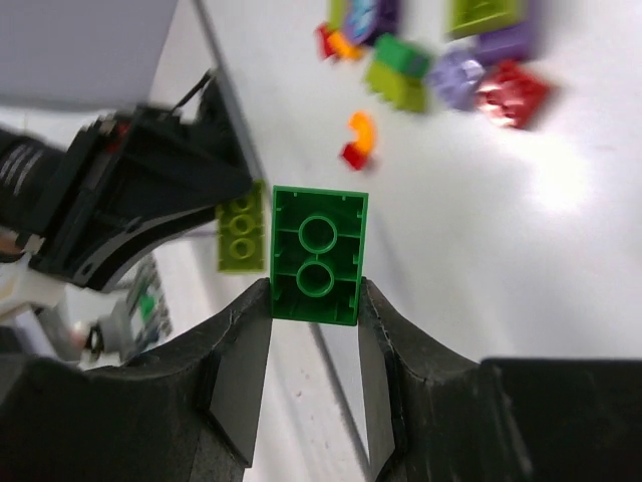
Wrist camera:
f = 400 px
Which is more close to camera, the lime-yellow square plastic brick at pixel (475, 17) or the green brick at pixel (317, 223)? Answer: The green brick
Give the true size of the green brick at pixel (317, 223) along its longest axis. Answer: Roughly 4.7 centimetres
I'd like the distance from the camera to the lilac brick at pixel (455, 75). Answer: Roughly 26.7 centimetres
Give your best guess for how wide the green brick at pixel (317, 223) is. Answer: Roughly 3.2 centimetres
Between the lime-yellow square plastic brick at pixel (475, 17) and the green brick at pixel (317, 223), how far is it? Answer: Roughly 18.4 centimetres
